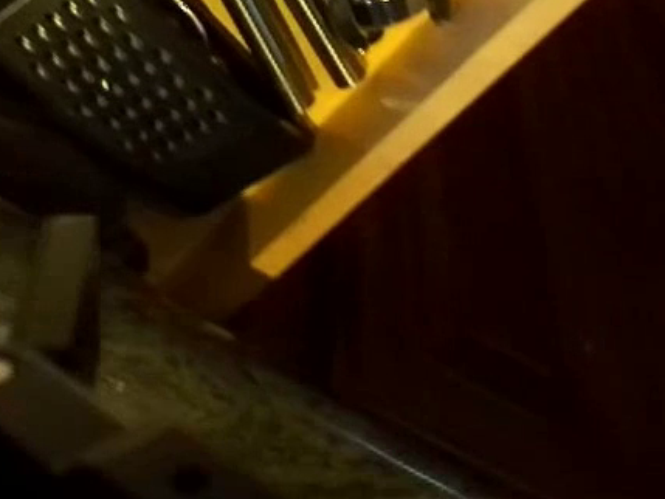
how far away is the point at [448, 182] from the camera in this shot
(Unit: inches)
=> Around 33.6 in.
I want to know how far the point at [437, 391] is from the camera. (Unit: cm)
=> Around 71.2 cm.
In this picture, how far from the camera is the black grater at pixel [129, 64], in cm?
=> Around 55.3 cm.
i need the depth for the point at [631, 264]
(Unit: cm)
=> Around 87.9 cm.
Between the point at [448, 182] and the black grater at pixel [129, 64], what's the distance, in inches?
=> Around 13.9 in.
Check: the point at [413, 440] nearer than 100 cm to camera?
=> Yep.
